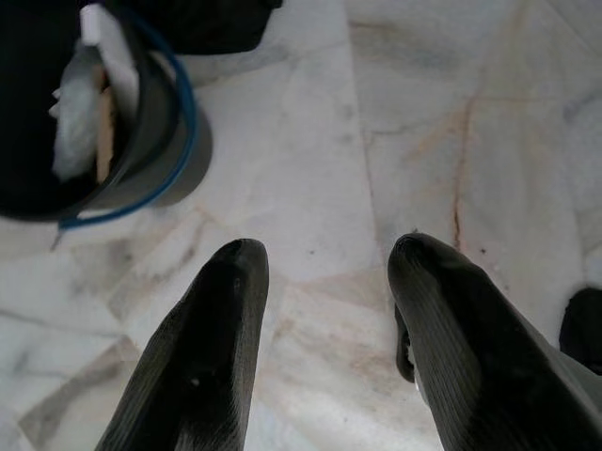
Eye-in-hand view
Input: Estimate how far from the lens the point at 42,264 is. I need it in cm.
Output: 80.7 centimetres
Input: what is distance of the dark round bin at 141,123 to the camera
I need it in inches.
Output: 17.2 inches
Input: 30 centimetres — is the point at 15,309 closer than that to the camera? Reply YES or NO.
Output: NO
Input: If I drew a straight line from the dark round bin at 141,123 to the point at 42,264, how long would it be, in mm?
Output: 561 millimetres
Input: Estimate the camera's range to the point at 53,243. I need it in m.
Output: 0.799 metres
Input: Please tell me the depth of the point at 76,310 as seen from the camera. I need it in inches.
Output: 31.2 inches
